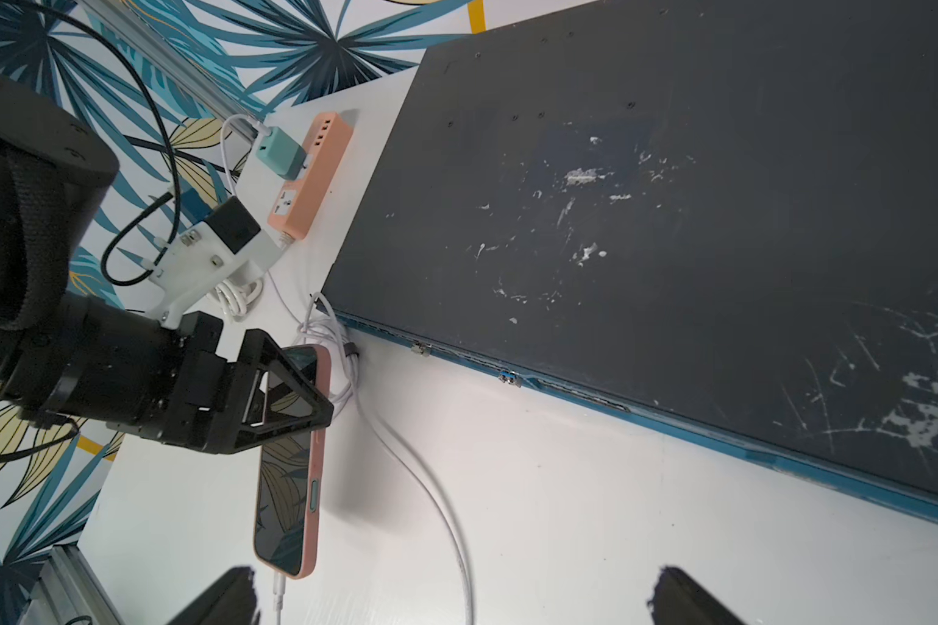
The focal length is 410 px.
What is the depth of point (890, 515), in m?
0.19
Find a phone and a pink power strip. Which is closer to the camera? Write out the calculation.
Phone: pixel (288, 470), depth ≈ 28.8 cm
Pink power strip: pixel (329, 135), depth ≈ 52.7 cm
Compare the depths: 28.8 < 52.7
Closer to the camera: phone
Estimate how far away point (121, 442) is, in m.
0.69
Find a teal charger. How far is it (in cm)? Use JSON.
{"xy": [280, 153], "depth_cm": 50.4}
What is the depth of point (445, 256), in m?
0.33
